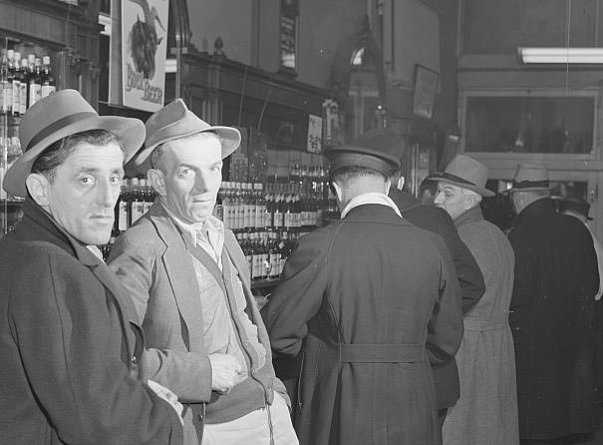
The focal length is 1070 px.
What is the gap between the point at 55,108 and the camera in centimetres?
212

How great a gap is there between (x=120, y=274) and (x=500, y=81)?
463cm

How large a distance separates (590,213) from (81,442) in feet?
16.5

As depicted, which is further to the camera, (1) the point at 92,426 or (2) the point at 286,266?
(2) the point at 286,266

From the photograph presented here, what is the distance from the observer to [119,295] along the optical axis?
1992mm

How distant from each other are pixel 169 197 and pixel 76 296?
2.49 ft

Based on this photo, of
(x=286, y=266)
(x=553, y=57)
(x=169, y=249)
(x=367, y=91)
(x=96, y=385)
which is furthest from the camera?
(x=367, y=91)

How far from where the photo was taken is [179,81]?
5.91 metres

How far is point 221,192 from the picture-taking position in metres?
6.16

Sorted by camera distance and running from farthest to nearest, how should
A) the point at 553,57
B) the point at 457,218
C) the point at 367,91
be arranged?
1. the point at 367,91
2. the point at 553,57
3. the point at 457,218

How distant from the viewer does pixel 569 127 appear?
254 inches

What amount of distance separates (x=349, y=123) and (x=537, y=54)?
1.89m

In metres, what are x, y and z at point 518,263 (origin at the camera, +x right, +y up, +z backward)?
(1.11, -0.21, -5.49)

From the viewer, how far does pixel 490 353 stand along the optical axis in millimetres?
4450

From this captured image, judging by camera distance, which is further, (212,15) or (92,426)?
(212,15)

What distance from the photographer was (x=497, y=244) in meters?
4.55

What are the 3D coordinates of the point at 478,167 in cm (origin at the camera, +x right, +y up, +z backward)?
(79, 25, -481)

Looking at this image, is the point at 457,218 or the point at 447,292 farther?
the point at 457,218

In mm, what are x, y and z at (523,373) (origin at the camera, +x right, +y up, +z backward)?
(1113, -757, -5357)

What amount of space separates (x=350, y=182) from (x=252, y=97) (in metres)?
3.34

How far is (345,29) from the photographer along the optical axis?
8.11 meters

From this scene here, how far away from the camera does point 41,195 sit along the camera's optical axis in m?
2.07

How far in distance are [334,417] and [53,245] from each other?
1.67 meters
